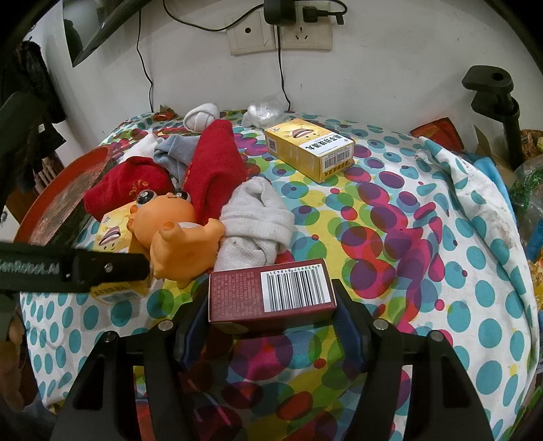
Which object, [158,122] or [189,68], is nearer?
[189,68]

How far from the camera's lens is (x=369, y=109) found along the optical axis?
0.249m

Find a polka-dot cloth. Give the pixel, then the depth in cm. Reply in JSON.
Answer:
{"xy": [440, 271], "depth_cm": 11.4}

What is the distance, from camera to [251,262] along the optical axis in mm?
123

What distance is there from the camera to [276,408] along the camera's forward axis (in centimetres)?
7.9

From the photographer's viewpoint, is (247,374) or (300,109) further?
(300,109)

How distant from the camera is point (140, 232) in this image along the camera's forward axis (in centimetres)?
12.3

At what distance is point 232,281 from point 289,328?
4.4cm

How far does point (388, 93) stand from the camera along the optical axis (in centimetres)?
21.5

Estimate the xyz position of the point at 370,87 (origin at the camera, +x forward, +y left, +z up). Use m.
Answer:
(0.223, -0.143, 0.204)

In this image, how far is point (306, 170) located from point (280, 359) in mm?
158

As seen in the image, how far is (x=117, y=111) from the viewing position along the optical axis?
1.530 ft

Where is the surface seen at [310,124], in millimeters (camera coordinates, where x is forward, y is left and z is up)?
(207, -44, 116)

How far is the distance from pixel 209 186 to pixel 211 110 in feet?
0.690

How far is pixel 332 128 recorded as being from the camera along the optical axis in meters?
0.260

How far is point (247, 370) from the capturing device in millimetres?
94

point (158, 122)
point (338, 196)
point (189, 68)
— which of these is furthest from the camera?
point (158, 122)

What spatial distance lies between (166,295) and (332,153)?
175 mm
